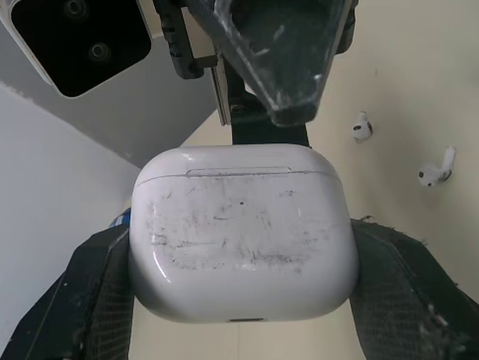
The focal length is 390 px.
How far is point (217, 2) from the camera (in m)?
0.065
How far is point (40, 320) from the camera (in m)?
0.064
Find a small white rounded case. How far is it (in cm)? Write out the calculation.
Location: (242, 233)
Edges: (130, 237), (351, 230)
Apparent span = sqrt((351 - 130)^2 + (237 - 230)^2) = 221 px
Physical span ≈ 5.0 cm
Distance from the camera = focal length * physical span / apparent span = 390 * 5.0 / 221 = 8.8 cm
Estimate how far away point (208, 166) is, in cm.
9.2
